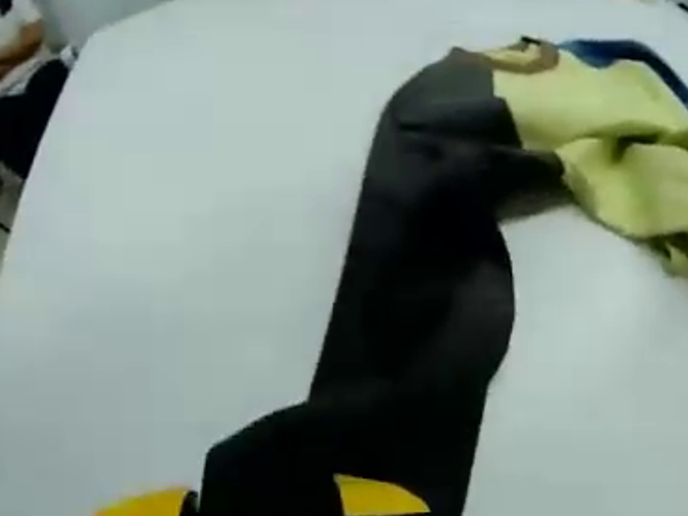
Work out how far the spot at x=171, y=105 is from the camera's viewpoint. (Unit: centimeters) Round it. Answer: The depth is 32 centimeters.
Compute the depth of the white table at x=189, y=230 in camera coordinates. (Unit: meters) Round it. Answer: Roughly 0.21 meters.
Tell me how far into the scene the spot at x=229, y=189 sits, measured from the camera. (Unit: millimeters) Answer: The spot at x=229, y=189 sits about 233 millimeters away.
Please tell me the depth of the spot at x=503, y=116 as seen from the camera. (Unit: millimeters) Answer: Around 231 millimeters.
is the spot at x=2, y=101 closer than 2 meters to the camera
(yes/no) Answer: Yes.
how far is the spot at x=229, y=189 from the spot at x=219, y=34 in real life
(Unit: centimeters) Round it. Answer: They're about 35 centimeters apart.
